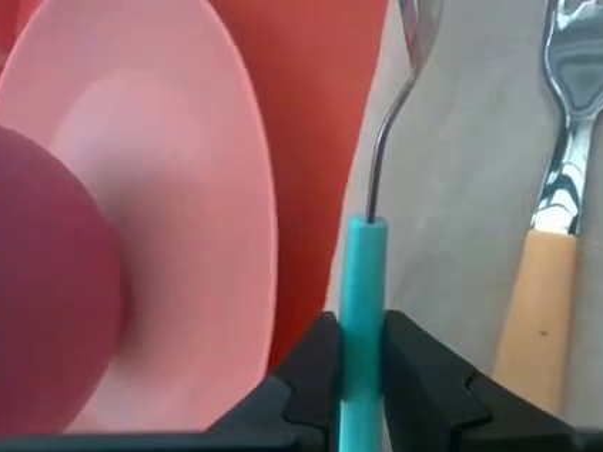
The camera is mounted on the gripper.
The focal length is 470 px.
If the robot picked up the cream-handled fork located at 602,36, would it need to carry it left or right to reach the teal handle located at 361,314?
Left.
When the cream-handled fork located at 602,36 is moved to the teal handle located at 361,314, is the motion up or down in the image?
Down.
